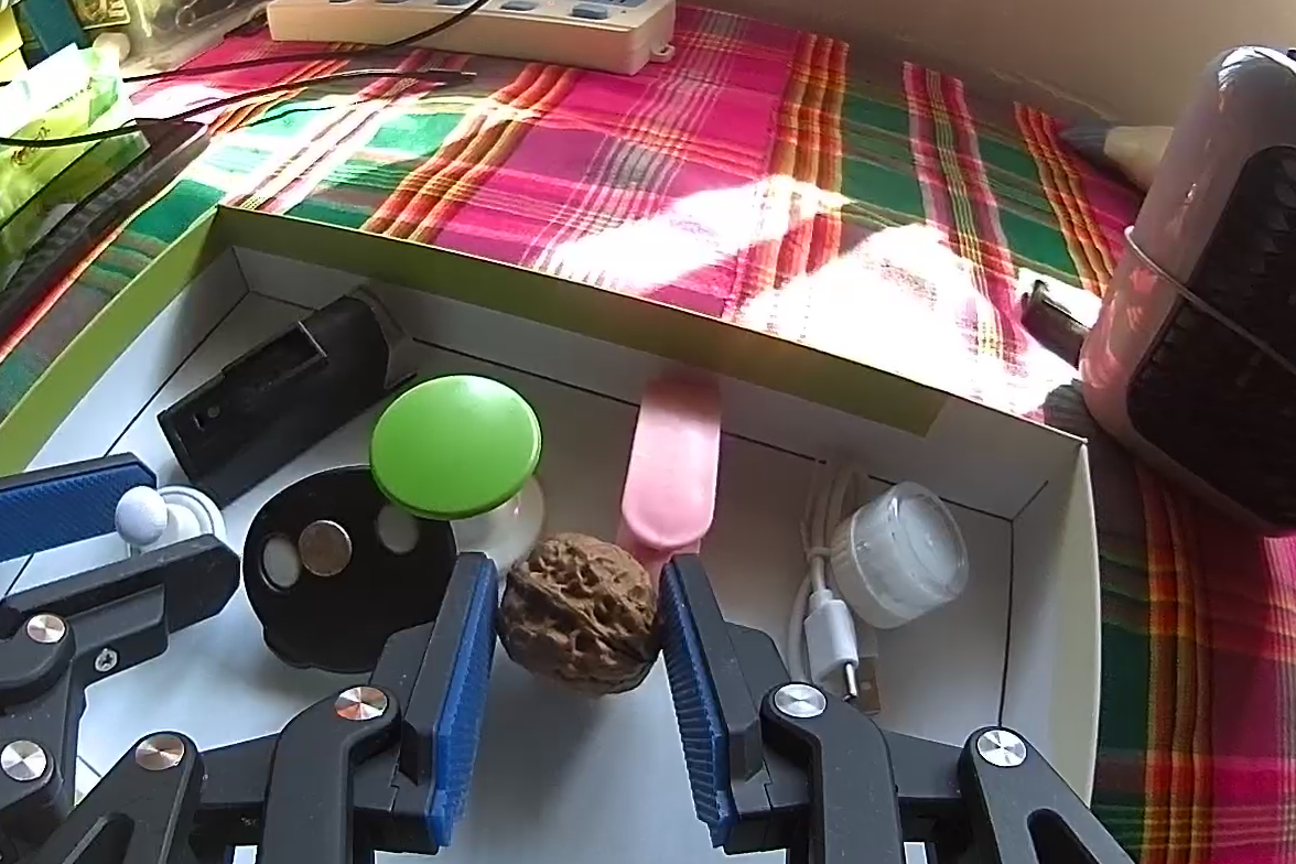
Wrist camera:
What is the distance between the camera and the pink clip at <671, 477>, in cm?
13cm
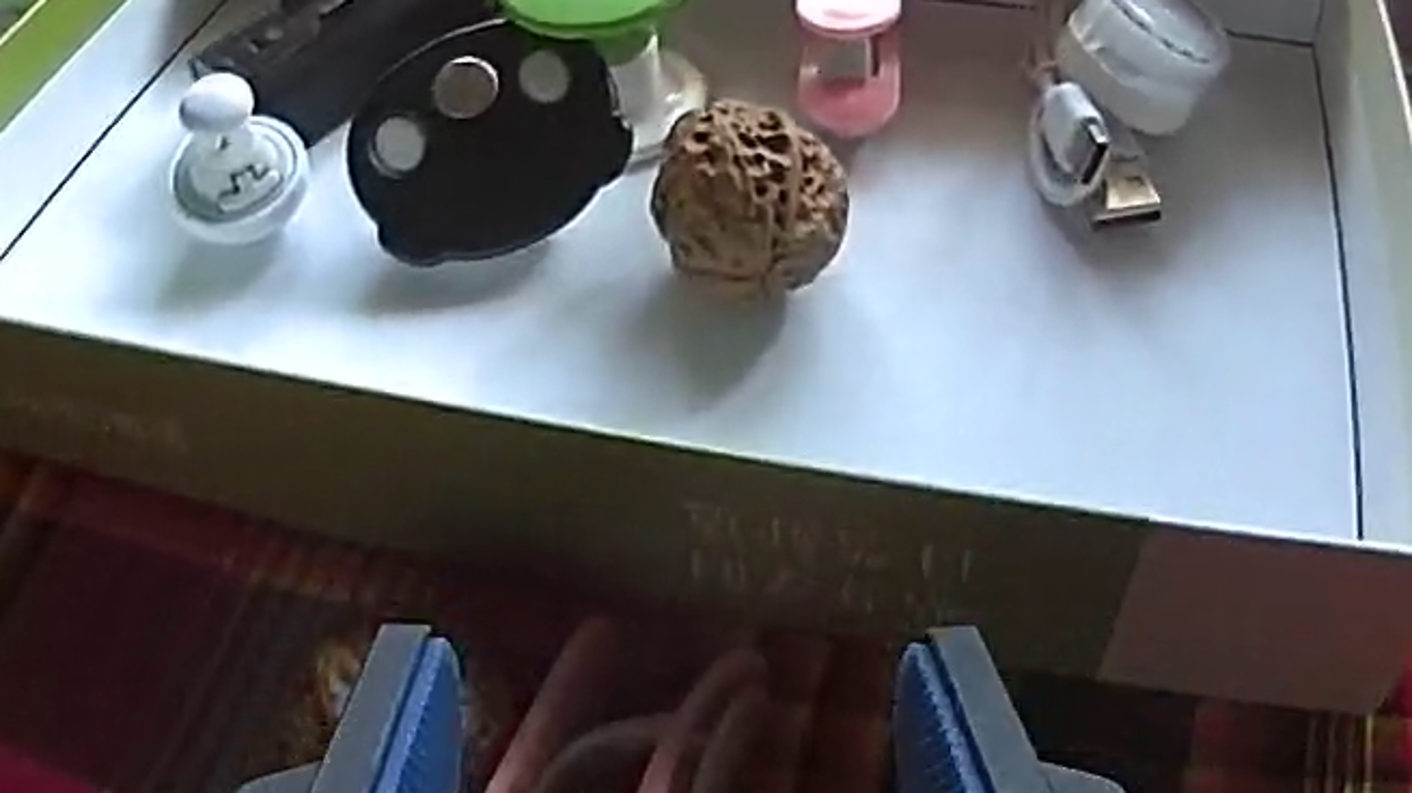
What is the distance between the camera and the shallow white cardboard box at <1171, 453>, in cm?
18cm
